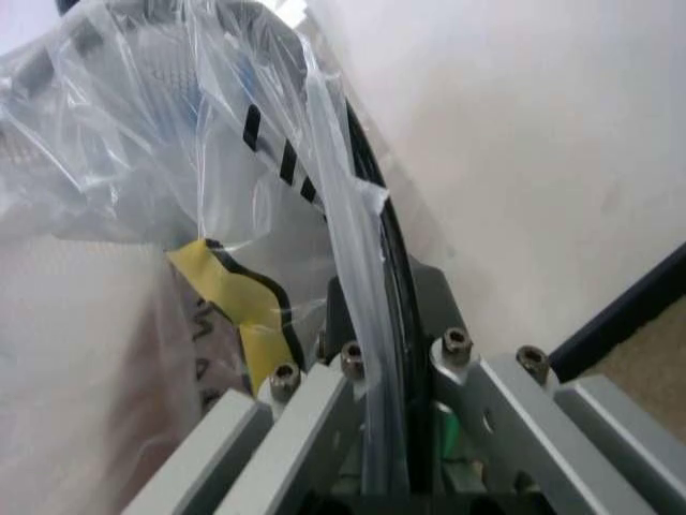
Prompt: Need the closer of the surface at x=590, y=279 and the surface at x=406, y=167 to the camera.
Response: surface at x=406, y=167

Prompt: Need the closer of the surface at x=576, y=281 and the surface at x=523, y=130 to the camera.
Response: surface at x=523, y=130

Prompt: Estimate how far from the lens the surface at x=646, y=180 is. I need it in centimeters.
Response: 39.5

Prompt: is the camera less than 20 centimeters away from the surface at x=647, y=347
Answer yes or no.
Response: No.

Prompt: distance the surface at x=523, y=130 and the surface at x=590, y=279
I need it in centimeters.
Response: 17.9

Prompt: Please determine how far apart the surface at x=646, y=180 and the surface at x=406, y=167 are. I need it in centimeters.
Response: 28.2

